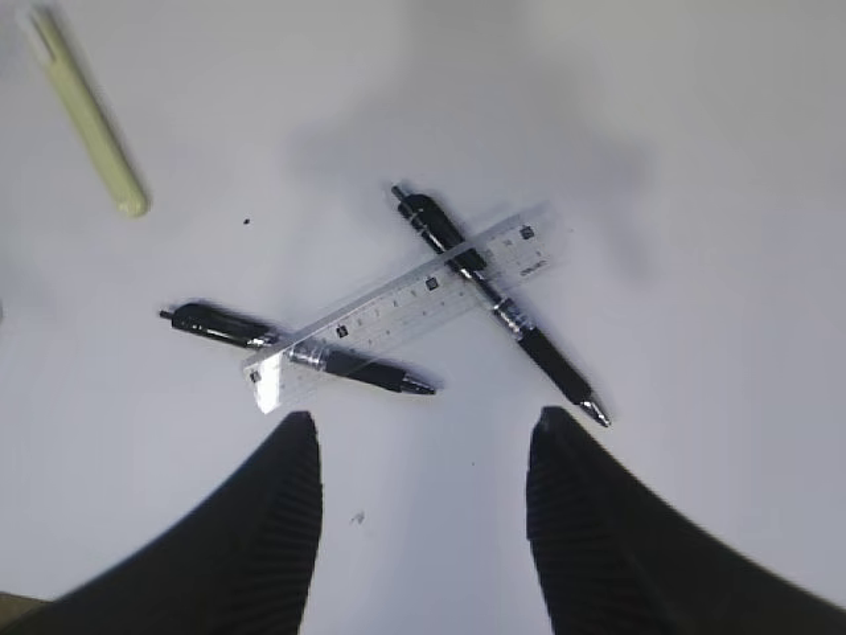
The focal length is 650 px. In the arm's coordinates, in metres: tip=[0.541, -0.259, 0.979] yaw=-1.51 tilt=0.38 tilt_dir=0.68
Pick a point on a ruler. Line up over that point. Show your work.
Ruler: at (427, 296)
Spot straight below the gripper: (501, 302)
Gap right in the picture ~ -0.035 m
Gap up in the picture ~ 0.002 m
Picture right, in the arm's axes = (cos(yaw), sin(yaw)) = (cos(-1.51), sin(-1.51)) = (0.061, -0.998)
Picture up, in the arm's axes = (-sin(yaw), cos(yaw)) = (0.998, 0.061)
Move = gap right * picture right + gap up * picture up = -0.035 * (0.061, -0.998) + 0.002 * (0.998, 0.061) = (0.000, 0.035) m
Target = tip + move = (0.541, -0.259) + (0.000, 0.035) = (0.541, -0.224) m
Distance to move = sqrt(0.000**2 + 0.035**2) = 0.035 m
Lined up before the move (within 0.02 m)? 0.035 >= 0.02, so no
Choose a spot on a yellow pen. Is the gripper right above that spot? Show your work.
Yellow pen: at (50, 49)
Spot straight below the gripper: (501, 302)
Gap right in the picture ~ -0.245 m
Gap up in the picture ~ 0.127 m
Picture right, in the arm's axes = (cos(yaw), sin(yaw)) = (cos(-1.51), sin(-1.51)) = (0.061, -0.998)
Picture up, in the arm's axes = (-sin(yaw), cos(yaw)) = (0.998, 0.061)
Move = gap right * picture right + gap up * picture up = -0.245 * (0.061, -0.998) + 0.127 * (0.998, 0.061) = (0.112, 0.252) m
Target = tip + move = (0.541, -0.259) + (0.112, 0.252) = (0.653, -0.007) m
Distance to move = sqrt(0.112**2 + 0.252**2) = 0.276 m
Lined up (within 0.02 m)? 0.276 >= 0.02, so no
